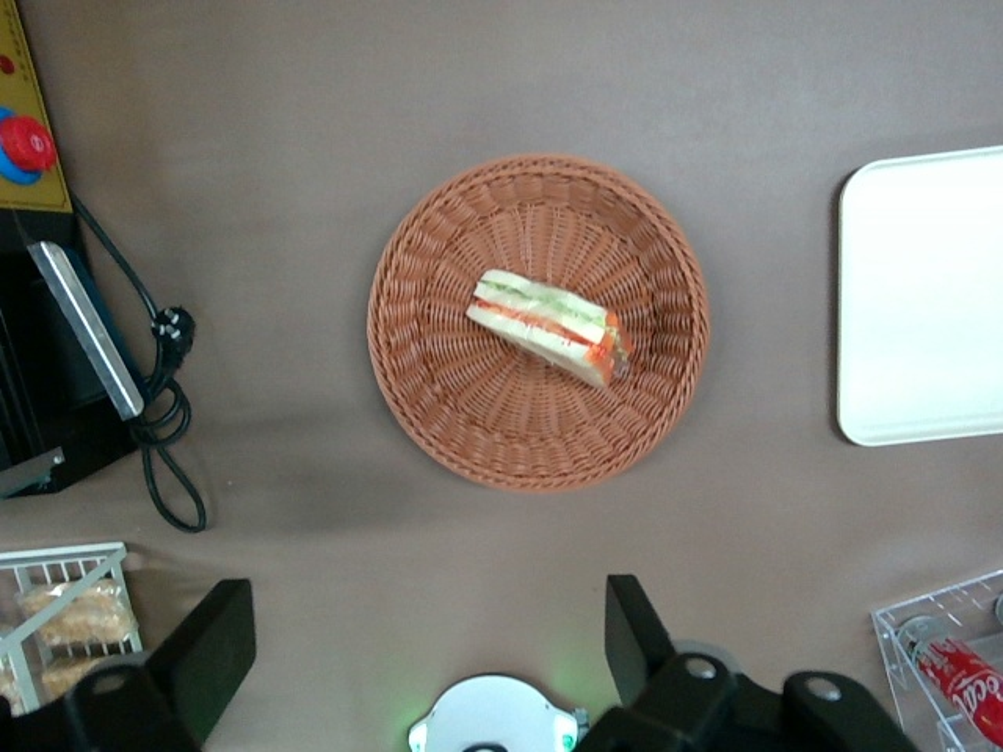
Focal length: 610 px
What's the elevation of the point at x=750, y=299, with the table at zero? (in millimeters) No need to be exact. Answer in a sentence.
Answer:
It's 0 millimeters up.
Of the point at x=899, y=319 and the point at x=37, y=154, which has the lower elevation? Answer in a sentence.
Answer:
The point at x=899, y=319 is lower.
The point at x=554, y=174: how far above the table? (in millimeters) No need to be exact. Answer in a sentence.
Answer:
Its height is 50 millimeters.
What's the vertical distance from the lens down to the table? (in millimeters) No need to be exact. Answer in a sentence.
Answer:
The camera is at 578 millimeters.
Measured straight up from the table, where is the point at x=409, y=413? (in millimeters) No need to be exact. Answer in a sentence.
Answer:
Its height is 55 millimeters.
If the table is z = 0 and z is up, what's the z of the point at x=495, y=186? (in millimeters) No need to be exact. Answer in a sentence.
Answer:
Its height is 44 millimeters.
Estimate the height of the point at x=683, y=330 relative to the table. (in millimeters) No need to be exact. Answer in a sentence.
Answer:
Its height is 45 millimeters.
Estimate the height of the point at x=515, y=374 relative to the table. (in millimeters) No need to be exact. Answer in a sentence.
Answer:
Its height is 15 millimeters.
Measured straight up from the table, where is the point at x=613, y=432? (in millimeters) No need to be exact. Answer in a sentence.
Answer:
Its height is 33 millimeters.
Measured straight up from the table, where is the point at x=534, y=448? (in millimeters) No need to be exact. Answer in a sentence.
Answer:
It's 26 millimeters up.
